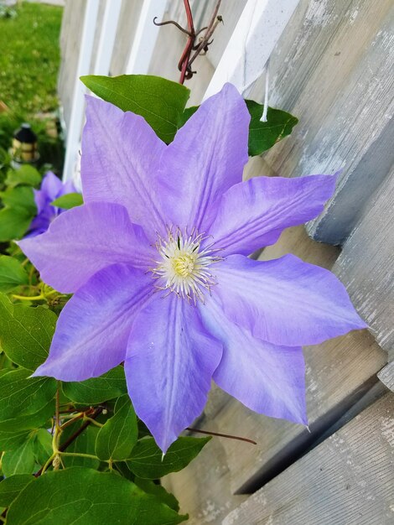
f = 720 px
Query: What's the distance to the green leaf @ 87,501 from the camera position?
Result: 30.8 centimeters
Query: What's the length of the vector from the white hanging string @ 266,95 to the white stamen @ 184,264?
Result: 8.2 centimeters
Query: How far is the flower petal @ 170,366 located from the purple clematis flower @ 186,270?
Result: 4.3 centimeters
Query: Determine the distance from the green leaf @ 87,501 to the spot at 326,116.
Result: 20.0 centimeters
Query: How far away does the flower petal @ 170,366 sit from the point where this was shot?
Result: 29.3 centimeters
